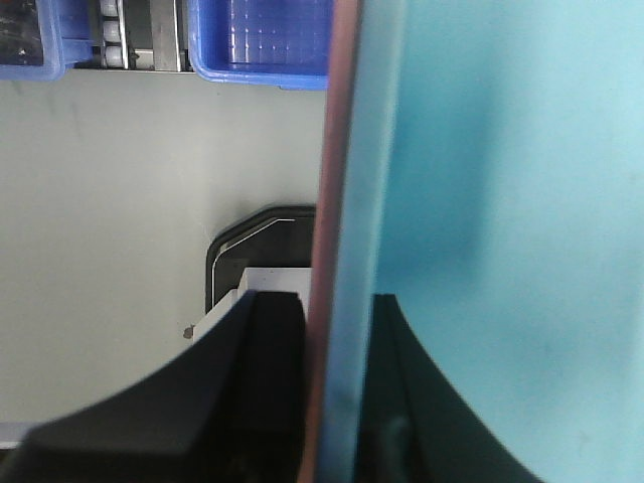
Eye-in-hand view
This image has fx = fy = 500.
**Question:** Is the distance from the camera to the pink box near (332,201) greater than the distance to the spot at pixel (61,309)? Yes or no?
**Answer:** No

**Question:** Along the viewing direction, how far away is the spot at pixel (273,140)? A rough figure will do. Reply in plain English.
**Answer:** Looking through the camera, the spot at pixel (273,140) is about 99 cm away.

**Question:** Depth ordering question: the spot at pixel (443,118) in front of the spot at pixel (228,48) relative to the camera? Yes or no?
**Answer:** Yes

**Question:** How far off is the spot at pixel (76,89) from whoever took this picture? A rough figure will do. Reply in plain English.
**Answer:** Measured from the camera, the spot at pixel (76,89) is 94 cm away.

